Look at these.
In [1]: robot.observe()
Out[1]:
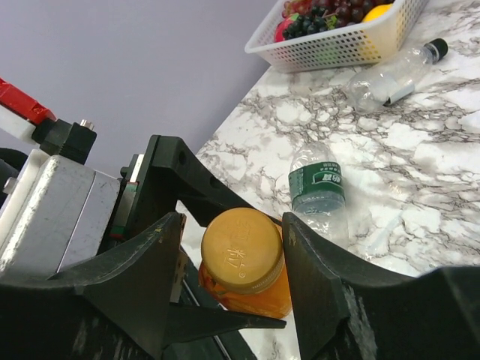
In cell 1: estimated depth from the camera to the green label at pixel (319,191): 38.5 cm.
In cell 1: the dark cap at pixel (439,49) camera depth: 43.3 cm.
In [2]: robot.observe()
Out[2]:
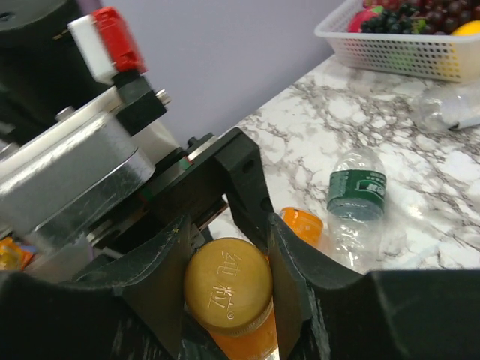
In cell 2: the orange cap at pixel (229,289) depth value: 10.8 cm.
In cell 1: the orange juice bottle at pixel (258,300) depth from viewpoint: 16.2 cm.
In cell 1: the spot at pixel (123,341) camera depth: 7.8 cm.
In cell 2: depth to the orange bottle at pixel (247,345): 15.0 cm.
